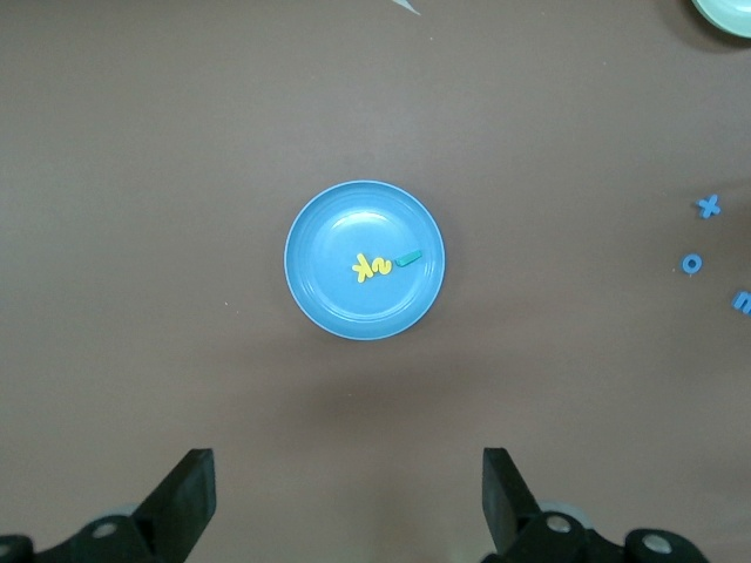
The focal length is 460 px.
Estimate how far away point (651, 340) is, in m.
0.604
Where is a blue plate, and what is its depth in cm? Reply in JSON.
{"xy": [358, 296], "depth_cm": 58.2}
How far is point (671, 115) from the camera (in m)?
0.561
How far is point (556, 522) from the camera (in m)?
0.103
